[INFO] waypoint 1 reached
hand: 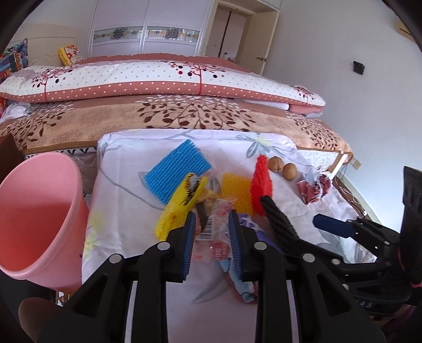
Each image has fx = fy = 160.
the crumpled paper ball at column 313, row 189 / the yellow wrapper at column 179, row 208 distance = 25.3cm
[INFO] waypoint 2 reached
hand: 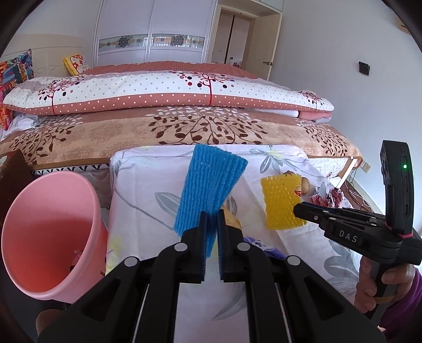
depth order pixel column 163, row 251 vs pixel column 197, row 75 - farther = Pixel column 197, row 75
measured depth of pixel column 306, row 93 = 74.3cm
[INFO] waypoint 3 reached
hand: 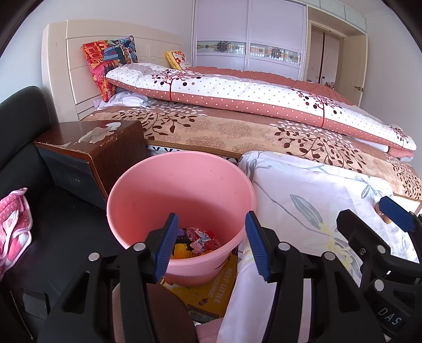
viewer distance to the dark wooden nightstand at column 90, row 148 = 25.8cm
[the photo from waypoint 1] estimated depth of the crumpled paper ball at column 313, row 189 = 27.2cm
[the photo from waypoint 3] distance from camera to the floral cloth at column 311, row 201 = 27.0cm
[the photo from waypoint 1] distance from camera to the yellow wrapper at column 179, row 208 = 17.2cm
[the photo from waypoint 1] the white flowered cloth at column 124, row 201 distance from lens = 19.9cm
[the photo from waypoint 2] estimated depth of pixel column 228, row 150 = 37.8cm
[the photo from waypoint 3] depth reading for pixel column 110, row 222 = 17.4cm
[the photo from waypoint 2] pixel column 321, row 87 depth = 145.9cm
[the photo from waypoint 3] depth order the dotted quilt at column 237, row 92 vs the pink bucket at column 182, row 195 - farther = The dotted quilt
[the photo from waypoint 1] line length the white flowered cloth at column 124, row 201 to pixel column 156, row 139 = 15.9cm
